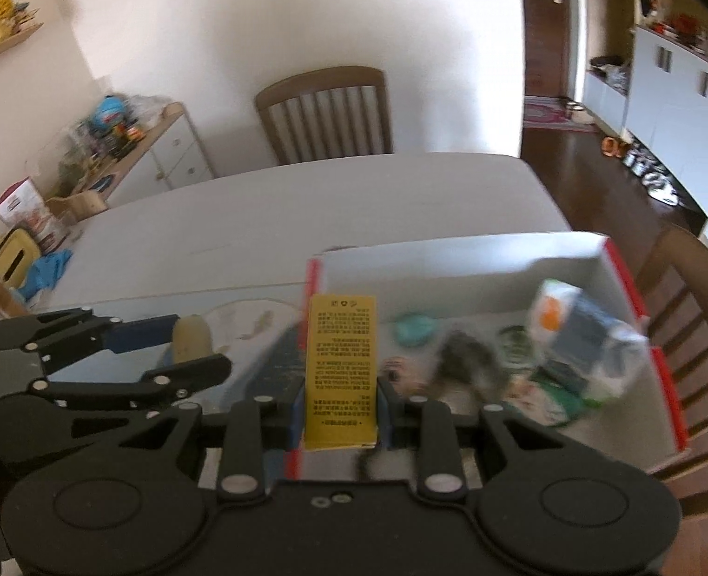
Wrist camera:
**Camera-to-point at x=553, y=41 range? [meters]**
1.9 meters

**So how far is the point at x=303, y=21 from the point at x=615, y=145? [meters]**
2.1 meters

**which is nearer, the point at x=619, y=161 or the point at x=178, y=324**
the point at x=178, y=324

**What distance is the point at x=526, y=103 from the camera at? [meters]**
2.2 meters

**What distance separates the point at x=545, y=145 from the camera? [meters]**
1.9 meters

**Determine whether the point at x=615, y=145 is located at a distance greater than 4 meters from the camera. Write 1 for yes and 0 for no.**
0

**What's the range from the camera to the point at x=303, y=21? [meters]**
0.9 meters

